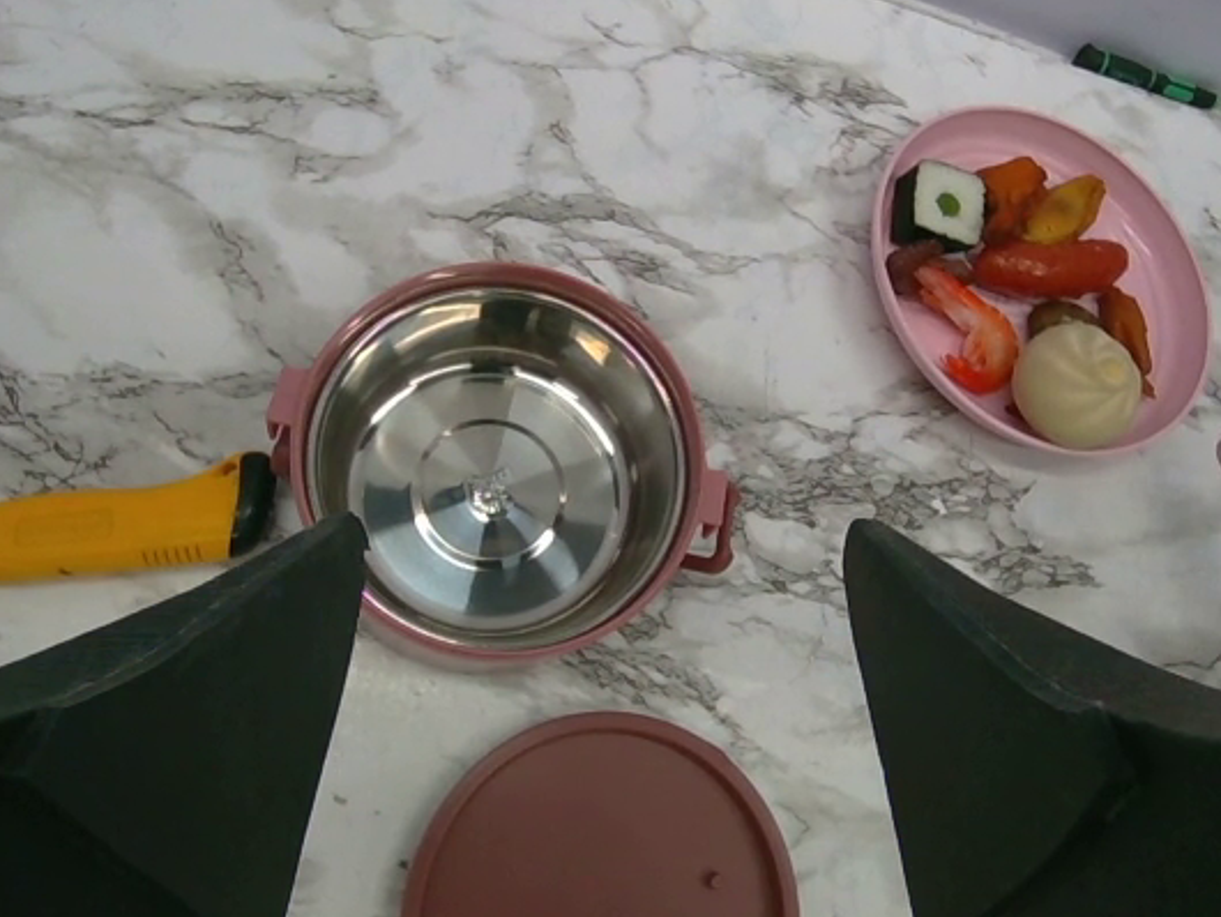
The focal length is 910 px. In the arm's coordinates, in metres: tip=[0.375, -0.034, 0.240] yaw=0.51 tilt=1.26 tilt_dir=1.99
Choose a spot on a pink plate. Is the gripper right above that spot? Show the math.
Pink plate: pixel (982, 137)
Where the gripper would land: (488, 660)
Gap right in the picture ≈ 0.256 m
Gap up in the picture ≈ 0.294 m
Picture right, in the arm's axes = (cos(yaw), sin(yaw)) = (cos(0.51), sin(0.51)) = (0.873, 0.488)
Picture up, in the arm's axes = (-sin(yaw), cos(yaw)) = (-0.488, 0.873)
Move = gap right × picture right + gap up × picture up = 0.256 × (0.873, 0.488) + 0.294 × (-0.488, 0.873) = (0.080, 0.382) m
Target = tip + move = (0.375, -0.034) + (0.080, 0.382) = (0.455, 0.348) m
Distance to move = √(0.080² + 0.382²) = 0.390 m
Lined up (within 0.02 m)? 0.390 ≥ 0.02, so no
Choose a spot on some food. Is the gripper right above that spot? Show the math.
Food: pixel (1079, 381)
Where the gripper would land: (488, 660)
Gap right in the picture ≈ 0.256 m
Gap up in the picture ≈ 0.130 m
Picture right, in the arm's axes = (cos(yaw), sin(yaw)) = (cos(0.51), sin(0.51)) = (0.873, 0.488)
Picture up, in the arm's axes = (-sin(yaw), cos(yaw)) = (-0.488, 0.873)
Move = gap right × picture right + gap up × picture up = 0.256 × (0.873, 0.488) + 0.130 × (-0.488, 0.873) = (0.160, 0.238) m
Target = tip + move = (0.375, -0.034) + (0.160, 0.238) = (0.535, 0.204) m
Distance to move = √(0.160² + 0.238²) = 0.287 m
Lined up (within 0.02 m)? 0.287 ≥ 0.02, so no
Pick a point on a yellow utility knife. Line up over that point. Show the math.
Yellow utility knife: pixel (199, 519)
Where the gripper would land: (488, 660)
Gap right in the picture ≈ -0.102 m
Gap up in the picture ≈ 0.050 m
Picture right, in the arm's axes = (cos(yaw), sin(yaw)) = (cos(0.51), sin(0.51)) = (0.873, 0.488)
Picture up, in the arm's axes = (-sin(yaw), cos(yaw)) = (-0.488, 0.873)
Move = gap right × picture right + gap up × picture up = -0.102 × (0.873, 0.488) + 0.050 × (-0.488, 0.873) = (-0.113, -0.006) m
Target = tip + move = (0.375, -0.034) + (-0.113, -0.006) = (0.262, -0.040) m
Distance to move = √((-0.113)² + (-0.006)²) = 0.113 m
Lined up before the move (within 0.02 m)? 0.113 ≥ 0.02, so no
